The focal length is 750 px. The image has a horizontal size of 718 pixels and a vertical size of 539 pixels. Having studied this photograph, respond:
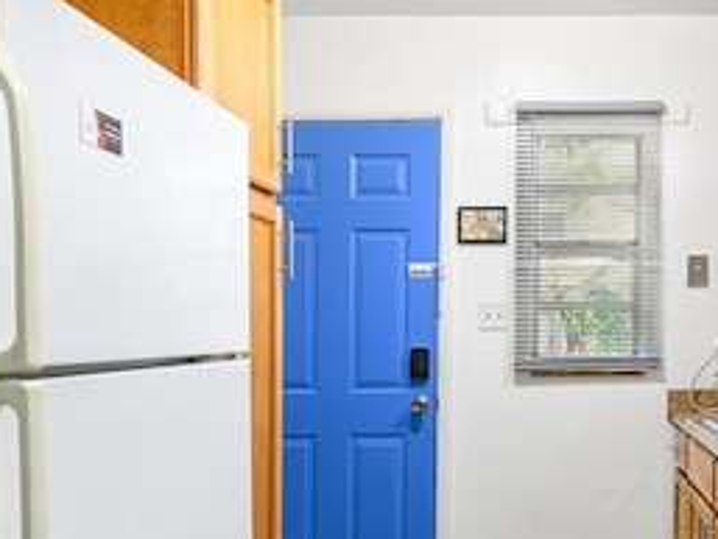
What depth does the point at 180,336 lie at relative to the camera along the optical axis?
133 centimetres

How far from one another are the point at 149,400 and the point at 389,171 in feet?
6.87

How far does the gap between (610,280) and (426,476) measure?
1.11 metres

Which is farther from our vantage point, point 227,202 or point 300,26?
point 300,26

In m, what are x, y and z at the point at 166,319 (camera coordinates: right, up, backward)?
(-0.28, -0.08, -1.29)

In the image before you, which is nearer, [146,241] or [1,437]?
[1,437]

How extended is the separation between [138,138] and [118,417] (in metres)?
0.40

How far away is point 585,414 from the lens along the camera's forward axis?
293cm

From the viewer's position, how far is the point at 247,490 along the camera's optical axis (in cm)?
159

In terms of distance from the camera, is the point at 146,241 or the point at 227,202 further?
the point at 227,202

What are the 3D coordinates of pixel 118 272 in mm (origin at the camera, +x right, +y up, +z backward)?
(-310, -7, -1157)

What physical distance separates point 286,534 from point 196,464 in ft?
6.45

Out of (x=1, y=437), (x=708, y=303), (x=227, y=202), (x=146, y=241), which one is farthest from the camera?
(x=708, y=303)

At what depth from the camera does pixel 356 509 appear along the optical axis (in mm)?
3130

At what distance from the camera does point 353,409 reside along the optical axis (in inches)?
124

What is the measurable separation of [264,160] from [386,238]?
1.06m

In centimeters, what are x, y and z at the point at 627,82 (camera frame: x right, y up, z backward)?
(112, 78, -297)

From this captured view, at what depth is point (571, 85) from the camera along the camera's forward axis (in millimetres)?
3032

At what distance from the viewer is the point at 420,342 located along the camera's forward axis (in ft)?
10.2

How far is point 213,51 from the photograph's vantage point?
1928 mm

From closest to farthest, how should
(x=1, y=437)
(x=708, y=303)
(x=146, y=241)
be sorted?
(x=1, y=437), (x=146, y=241), (x=708, y=303)

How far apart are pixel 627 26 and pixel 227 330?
2.28m

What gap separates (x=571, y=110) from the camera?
9.87ft
